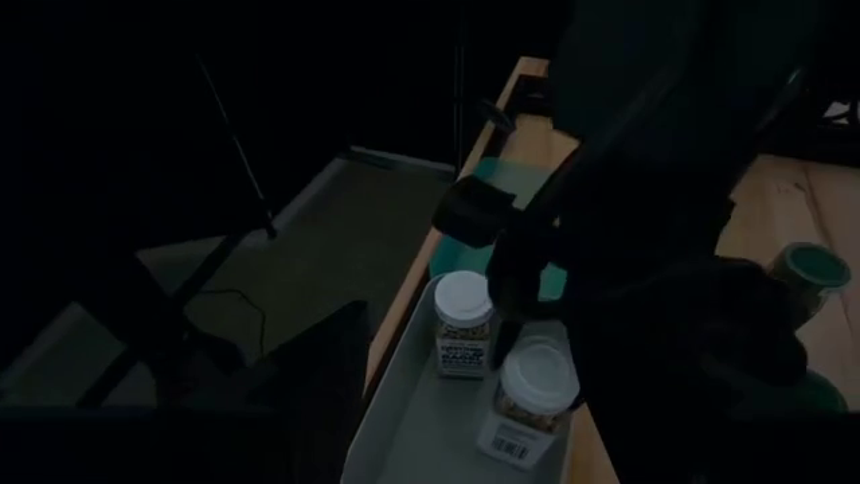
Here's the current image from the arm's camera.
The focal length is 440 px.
How far sideways must you move the gripper to be aligned with the jar located at (534, 395)?
From here, 4.6 centimetres right.

How far is the jar located at (534, 395) beyond where the jaws currently end, along the gripper axis?
Estimated 10.2 centimetres.

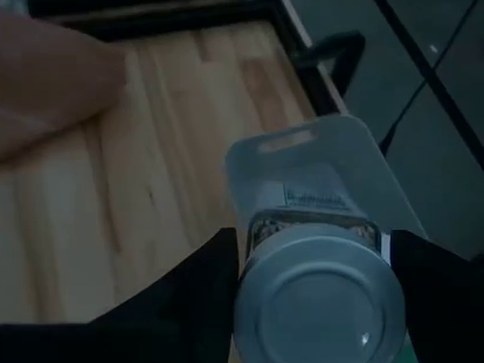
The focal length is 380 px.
How far sideways must you move the gripper to be aligned with the white-lidded jar located at (316, 301)?
From here, 0.3 centimetres left.

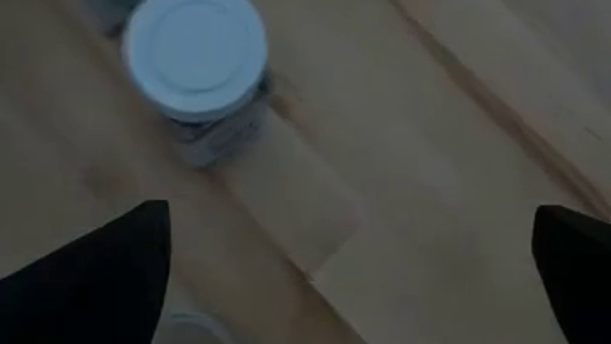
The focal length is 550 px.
How far sideways must you move the gripper to be aligned with the white-lidded jars located at (195, 58)?
From here, 4.7 centimetres left.

